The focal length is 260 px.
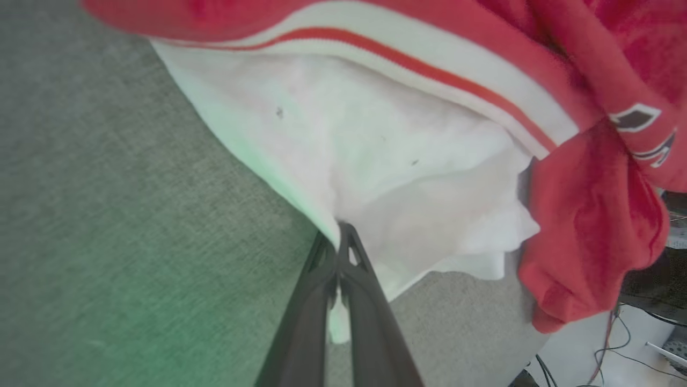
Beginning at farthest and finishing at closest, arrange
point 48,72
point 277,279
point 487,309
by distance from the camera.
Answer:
point 487,309 → point 277,279 → point 48,72

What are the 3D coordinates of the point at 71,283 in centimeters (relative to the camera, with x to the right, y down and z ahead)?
(-8.8, 3.2, 8.2)

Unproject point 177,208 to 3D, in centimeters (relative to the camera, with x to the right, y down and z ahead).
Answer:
(-5.6, 0.8, 8.9)

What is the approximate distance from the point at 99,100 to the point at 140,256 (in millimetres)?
51

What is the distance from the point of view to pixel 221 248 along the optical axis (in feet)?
0.317

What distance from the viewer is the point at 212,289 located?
98mm

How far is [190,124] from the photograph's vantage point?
0.085 m

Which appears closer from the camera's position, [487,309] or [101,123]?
[101,123]

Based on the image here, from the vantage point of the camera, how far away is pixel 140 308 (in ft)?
0.296

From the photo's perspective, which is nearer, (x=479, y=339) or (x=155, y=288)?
(x=155, y=288)

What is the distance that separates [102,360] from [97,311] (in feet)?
0.066

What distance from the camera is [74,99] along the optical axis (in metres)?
0.075

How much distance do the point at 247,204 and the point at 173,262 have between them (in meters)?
0.032

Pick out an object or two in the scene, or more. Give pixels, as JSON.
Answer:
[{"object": "white sleeve", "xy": [376, 162]}]

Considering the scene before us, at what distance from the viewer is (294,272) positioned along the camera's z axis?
0.356 ft

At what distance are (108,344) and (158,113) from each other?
82 mm

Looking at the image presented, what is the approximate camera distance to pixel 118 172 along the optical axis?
81 millimetres

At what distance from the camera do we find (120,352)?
9.0cm
